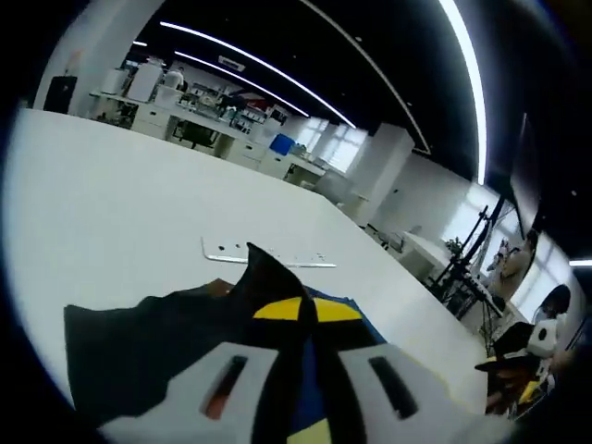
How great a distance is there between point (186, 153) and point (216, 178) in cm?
21.0

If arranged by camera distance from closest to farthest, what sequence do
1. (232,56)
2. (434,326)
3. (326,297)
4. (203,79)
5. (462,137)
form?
(326,297)
(434,326)
(462,137)
(232,56)
(203,79)

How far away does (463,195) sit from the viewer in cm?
349.0

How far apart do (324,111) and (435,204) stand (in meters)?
4.291

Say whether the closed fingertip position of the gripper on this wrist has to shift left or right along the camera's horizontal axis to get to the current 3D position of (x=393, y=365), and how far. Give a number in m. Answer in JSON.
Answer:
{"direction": "right", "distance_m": 0.034}

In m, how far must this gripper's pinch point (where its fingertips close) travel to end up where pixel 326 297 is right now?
0.208

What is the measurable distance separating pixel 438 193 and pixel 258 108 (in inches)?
228.70

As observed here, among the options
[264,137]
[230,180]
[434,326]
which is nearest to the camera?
[434,326]

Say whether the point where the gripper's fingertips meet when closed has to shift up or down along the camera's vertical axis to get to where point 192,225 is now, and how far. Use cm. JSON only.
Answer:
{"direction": "up", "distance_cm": 3.9}

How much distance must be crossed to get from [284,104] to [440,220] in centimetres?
564.8

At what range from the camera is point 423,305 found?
1.527 ft

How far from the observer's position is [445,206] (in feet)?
12.420

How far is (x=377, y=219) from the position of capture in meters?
4.980

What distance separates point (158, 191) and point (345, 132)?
6095mm

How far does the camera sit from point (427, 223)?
13.252ft

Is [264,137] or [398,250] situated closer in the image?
[264,137]

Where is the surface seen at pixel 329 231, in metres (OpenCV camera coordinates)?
(0.081, 0.042, 0.619)

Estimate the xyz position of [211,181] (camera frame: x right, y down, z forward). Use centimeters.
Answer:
(-25.7, -10.1, 49.1)

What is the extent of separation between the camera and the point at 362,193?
13.799 feet

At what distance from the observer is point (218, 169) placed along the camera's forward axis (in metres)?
0.611

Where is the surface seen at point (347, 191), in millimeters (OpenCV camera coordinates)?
(612, -376, 2719)

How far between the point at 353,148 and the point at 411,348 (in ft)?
18.744

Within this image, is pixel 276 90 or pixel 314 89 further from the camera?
pixel 276 90

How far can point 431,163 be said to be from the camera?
4.166 m

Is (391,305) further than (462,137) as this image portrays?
No

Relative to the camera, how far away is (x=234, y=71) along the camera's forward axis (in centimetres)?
431.7

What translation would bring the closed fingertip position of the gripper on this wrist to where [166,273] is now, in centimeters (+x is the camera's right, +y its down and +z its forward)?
(-16.2, 1.5, 6.1)
